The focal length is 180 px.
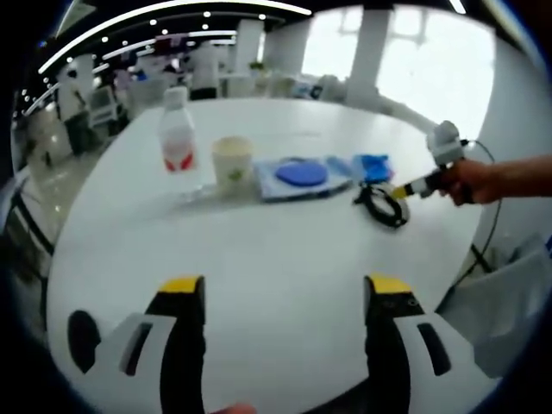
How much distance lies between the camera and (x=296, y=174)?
34.6 centimetres

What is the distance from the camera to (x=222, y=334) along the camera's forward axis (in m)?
0.141

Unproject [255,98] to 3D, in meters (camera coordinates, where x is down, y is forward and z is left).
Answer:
(-0.605, 0.940, 0.157)

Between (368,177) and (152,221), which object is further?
(368,177)

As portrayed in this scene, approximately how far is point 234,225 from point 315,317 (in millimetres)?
160

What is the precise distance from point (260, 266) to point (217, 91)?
278.3cm

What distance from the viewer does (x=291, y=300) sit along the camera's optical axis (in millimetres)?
181

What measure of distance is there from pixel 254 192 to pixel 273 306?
0.189 metres

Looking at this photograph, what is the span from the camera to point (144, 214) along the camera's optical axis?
0.763ft

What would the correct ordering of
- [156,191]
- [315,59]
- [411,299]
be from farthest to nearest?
[315,59] → [156,191] → [411,299]

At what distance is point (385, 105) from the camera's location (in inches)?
80.52

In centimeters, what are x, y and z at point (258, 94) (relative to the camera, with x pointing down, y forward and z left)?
(-174.7, 258.3, 39.4)

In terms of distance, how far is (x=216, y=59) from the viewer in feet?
5.765

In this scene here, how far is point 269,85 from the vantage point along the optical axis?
1917 mm

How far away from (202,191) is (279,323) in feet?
0.768

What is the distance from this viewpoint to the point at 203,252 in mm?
210

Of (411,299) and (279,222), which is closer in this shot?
(411,299)

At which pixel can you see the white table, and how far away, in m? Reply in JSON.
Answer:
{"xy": [260, 277], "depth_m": 0.198}
